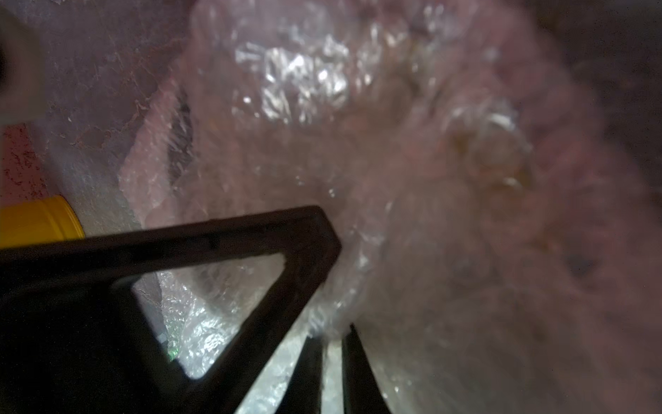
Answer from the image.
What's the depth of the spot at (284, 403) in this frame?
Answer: ~0.061m
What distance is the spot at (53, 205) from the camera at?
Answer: ~0.273m
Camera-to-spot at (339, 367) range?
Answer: ~0.093m
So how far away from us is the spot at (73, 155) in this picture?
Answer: ~0.225m
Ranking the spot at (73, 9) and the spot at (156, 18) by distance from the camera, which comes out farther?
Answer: The spot at (73, 9)
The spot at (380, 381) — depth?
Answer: ~0.089m
